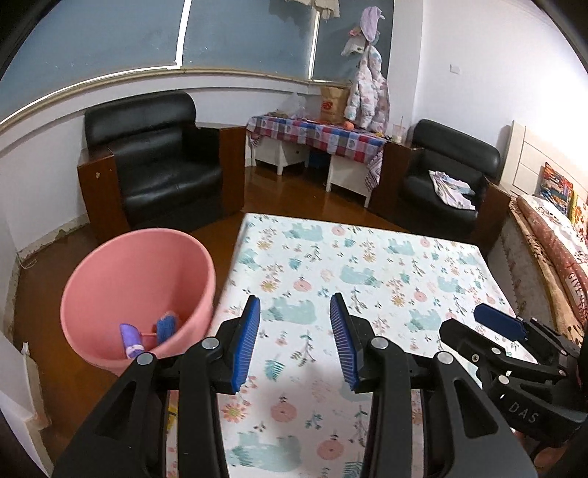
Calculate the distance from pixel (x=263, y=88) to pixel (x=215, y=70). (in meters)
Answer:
Somewhere around 0.57 m.
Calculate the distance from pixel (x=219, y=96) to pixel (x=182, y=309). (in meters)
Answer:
Somewhere around 1.82 m.
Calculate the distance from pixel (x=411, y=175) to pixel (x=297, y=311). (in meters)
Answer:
Somewhere around 1.39 m.
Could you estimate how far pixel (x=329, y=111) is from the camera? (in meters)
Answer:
Close to 1.70 m.
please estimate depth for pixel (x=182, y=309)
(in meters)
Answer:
0.36 m.
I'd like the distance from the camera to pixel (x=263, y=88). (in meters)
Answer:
1.77 m from the camera.
